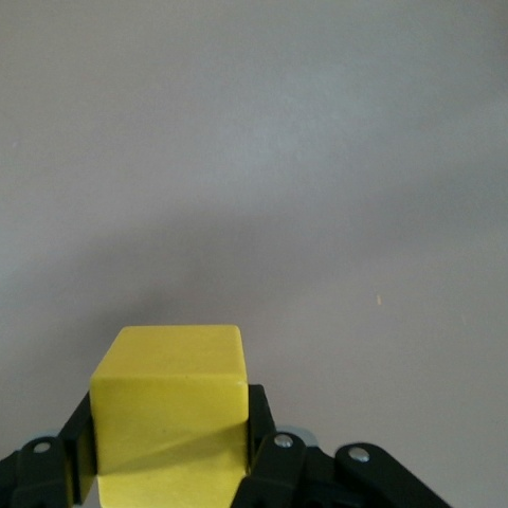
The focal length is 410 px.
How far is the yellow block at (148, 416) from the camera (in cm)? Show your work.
Actual span ~ 4.8 cm
Edges: (95, 418), (247, 415)
Span in the image = sqrt((247 - 95)**2 + (418 - 415)**2) = 152 px
Depth = focal length * actual span / span in the image = 410 * 4.8 / 152 = 12.9 cm
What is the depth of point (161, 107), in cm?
37.3
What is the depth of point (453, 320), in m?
0.39
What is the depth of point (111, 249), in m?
0.40
